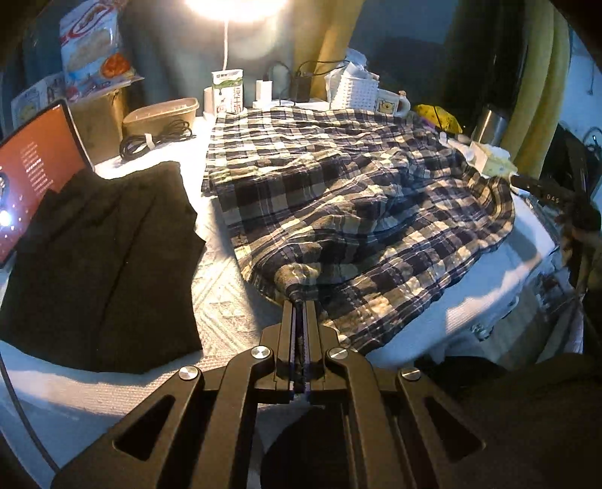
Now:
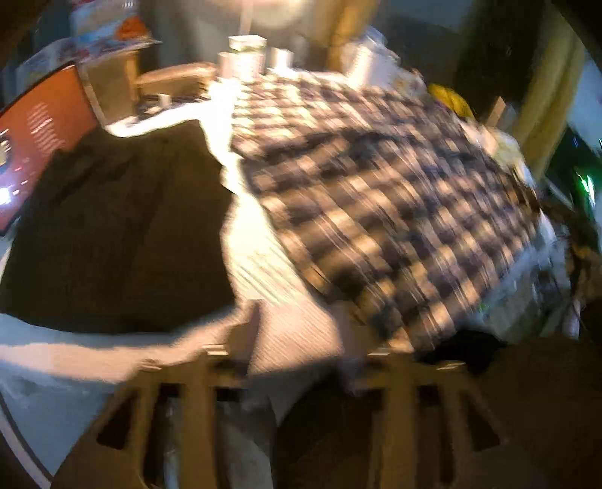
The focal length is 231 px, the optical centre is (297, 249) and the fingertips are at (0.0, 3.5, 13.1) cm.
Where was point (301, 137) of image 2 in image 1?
[273, 171]
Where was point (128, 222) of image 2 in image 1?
[109, 264]
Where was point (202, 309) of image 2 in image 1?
[170, 355]
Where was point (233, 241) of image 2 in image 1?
[200, 289]
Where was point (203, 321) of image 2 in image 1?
[172, 365]
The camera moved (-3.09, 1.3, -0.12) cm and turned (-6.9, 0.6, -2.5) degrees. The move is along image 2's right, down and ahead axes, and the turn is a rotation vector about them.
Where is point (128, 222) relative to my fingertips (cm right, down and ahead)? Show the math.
Match in image 1: (109, 264)
Lens distortion: too large to triangulate
Depth by eye ~ 15.8 cm
Right of the camera ~ -14.5 cm
Down from the camera ~ -2.3 cm
From the fingertips = (right, down, depth) - fingertips = (-14.5, -2.3, 15.8) - (0.0, 3.5, 13.1) = (-14.5, -5.8, 2.7) cm
Would the fingertips close on that exact spot? no
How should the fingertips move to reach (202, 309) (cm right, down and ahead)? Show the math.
Match in image 1: (170, 355)
Lens distortion: too large to triangulate
Depth by eye ~ 14.0 cm
Right of the camera ~ -6.3 cm
Down from the camera ~ 4.0 cm
From the fingertips = (right, down, depth) - fingertips = (-6.3, 4.0, 14.0) - (0.0, 3.5, 13.1) = (-6.3, 0.5, 0.9) cm
Would the fingertips close on that exact spot? no
